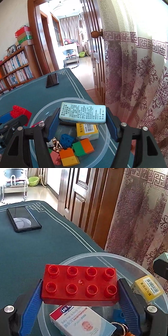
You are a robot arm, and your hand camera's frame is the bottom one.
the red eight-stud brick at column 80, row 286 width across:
3.3 cm.
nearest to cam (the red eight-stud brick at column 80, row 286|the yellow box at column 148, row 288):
The red eight-stud brick.
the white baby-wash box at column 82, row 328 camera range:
14.7 cm.
